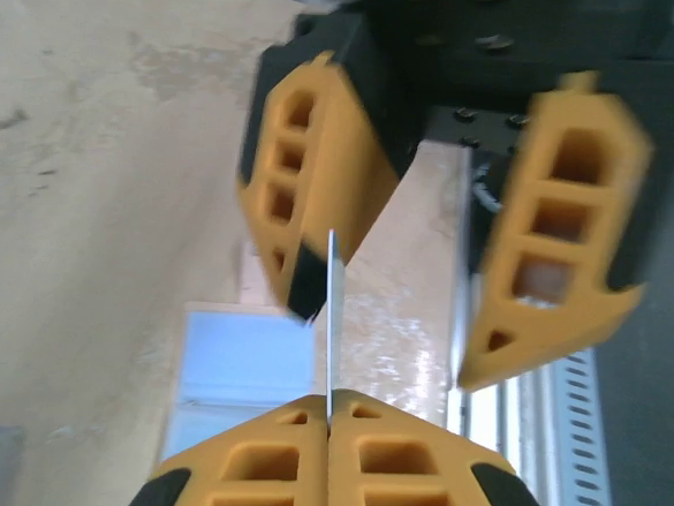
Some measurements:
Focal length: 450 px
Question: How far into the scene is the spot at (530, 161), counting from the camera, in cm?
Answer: 8.7 cm

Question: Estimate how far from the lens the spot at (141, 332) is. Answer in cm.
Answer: 33.2 cm

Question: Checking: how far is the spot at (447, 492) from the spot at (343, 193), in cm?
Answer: 8.3 cm

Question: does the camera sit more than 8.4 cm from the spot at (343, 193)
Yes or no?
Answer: yes

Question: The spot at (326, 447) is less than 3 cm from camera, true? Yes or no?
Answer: no

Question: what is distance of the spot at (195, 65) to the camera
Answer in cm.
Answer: 48.7 cm

